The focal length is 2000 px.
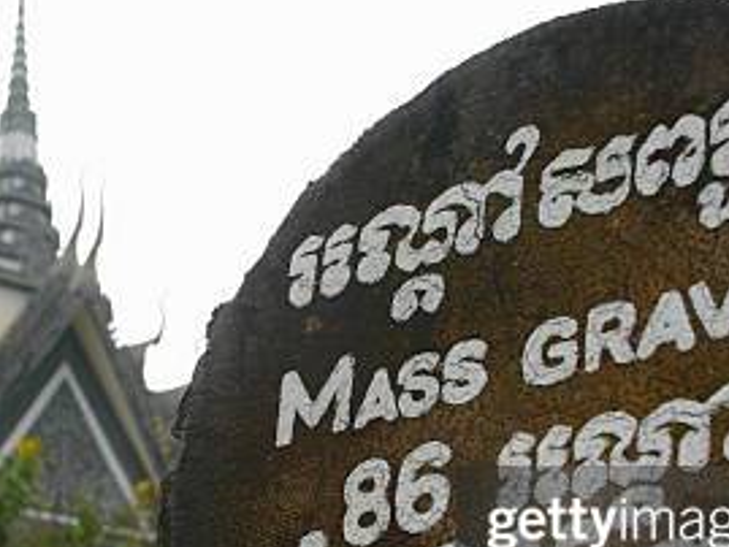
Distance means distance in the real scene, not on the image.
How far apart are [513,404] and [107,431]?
17523 mm

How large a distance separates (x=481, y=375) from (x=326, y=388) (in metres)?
0.26

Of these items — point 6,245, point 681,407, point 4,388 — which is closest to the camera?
point 681,407

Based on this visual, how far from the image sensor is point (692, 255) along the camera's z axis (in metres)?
2.40

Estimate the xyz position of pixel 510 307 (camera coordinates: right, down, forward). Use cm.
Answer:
(18, 4, 254)

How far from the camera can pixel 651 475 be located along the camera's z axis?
231 cm

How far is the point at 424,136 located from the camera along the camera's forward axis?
2.79 metres

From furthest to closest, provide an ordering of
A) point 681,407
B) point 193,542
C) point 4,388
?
point 4,388, point 193,542, point 681,407

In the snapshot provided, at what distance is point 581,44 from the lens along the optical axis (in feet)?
8.64

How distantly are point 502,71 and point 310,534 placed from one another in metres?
0.67

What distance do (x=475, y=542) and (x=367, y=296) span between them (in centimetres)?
44

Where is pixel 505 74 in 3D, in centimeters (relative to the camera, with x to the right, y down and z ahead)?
(19, -27, 270)

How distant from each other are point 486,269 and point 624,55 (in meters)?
0.32

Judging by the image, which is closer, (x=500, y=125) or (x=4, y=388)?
(x=500, y=125)

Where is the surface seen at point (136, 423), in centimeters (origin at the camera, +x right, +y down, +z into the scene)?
(-224, 148, 1958)

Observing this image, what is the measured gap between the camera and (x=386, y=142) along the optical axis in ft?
9.29

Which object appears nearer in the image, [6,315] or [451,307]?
[451,307]

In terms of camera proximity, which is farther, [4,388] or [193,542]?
[4,388]

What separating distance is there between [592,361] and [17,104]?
77.1 ft

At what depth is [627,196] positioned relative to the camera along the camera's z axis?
2494 mm

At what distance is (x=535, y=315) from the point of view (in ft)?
8.24

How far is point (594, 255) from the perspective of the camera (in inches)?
98.3

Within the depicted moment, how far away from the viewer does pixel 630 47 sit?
8.47 ft
